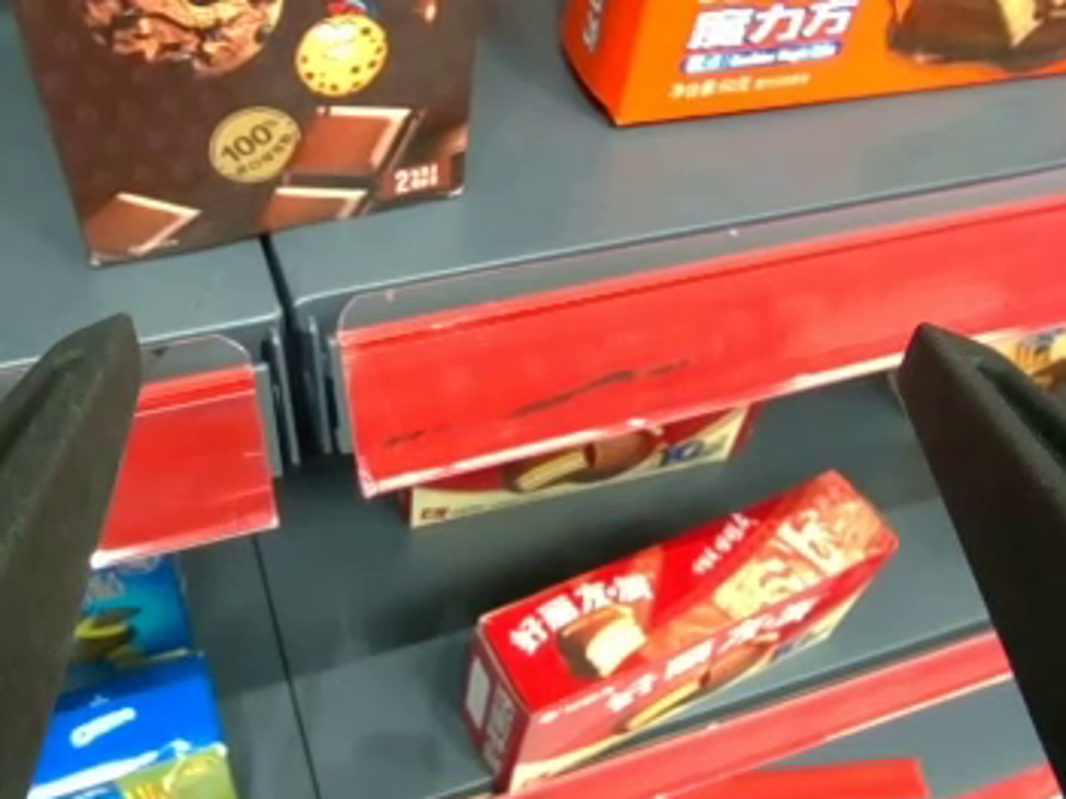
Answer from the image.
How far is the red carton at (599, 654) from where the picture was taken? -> 47.7 centimetres
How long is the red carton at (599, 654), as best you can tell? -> 24.2 centimetres
